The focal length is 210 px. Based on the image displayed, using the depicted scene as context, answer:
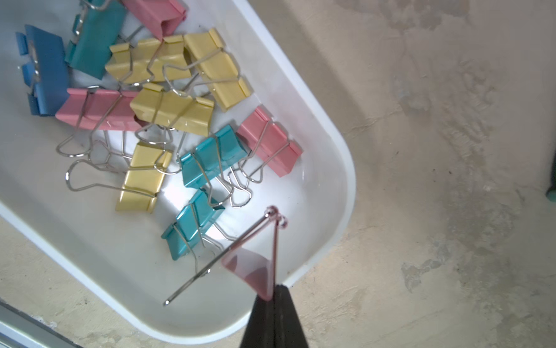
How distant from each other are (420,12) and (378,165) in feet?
0.405

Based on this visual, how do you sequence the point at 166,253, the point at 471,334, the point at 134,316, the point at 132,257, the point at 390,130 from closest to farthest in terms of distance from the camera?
the point at 134,316, the point at 132,257, the point at 166,253, the point at 390,130, the point at 471,334

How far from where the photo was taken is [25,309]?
0.182m

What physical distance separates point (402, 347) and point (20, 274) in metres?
0.381

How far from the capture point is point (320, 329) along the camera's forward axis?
221 mm

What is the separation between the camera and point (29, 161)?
13.1 centimetres

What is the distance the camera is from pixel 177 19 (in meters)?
0.155

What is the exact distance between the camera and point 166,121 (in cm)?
15.3

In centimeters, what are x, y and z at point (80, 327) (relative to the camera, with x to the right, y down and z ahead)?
(-18.4, 13.3, 19.1)

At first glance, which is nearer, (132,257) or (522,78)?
(132,257)

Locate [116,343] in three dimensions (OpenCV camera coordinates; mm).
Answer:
(-154, 151, 197)

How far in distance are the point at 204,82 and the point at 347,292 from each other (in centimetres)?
22.3

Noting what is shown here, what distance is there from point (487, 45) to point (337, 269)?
0.235m

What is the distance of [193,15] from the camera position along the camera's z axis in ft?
0.534

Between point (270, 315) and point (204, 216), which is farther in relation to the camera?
point (204, 216)

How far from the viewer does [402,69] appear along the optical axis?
191 millimetres

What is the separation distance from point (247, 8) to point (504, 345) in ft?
1.362

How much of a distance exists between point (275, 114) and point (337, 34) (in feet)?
0.261

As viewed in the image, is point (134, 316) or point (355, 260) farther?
point (355, 260)

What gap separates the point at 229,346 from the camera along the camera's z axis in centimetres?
21.3

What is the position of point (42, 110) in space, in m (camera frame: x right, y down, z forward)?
(-0.158, -0.039, 0.139)

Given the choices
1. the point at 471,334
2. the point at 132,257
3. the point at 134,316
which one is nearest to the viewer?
the point at 134,316

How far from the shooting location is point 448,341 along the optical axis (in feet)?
0.802
